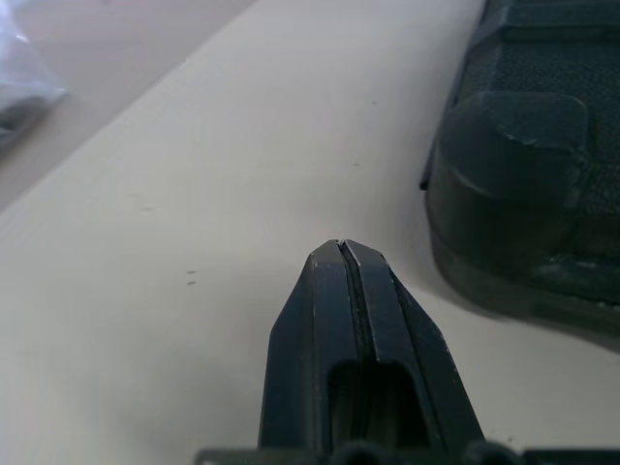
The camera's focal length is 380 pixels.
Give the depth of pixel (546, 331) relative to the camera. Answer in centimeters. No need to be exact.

Somewhere near 12 centimeters.

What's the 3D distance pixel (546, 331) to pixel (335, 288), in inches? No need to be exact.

It's about 3 inches.

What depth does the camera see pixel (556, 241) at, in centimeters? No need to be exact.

Estimated at 10 centimeters.

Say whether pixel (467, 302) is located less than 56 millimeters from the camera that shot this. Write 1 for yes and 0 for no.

0

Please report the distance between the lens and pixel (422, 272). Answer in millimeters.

Depth: 135 millimeters.

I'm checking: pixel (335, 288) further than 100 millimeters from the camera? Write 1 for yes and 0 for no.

0

